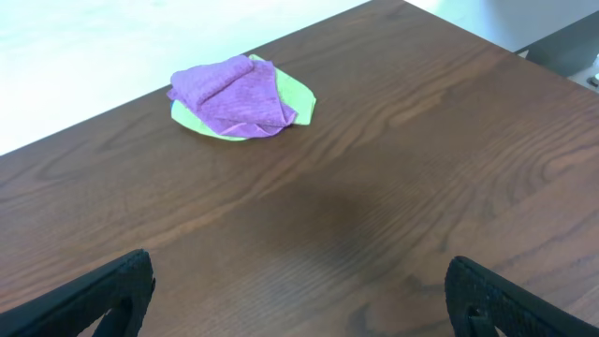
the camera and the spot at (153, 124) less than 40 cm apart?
nope
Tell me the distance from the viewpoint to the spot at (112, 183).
46 cm
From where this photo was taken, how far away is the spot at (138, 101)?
59 cm
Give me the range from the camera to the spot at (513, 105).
45 cm
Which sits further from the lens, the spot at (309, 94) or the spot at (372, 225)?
the spot at (309, 94)
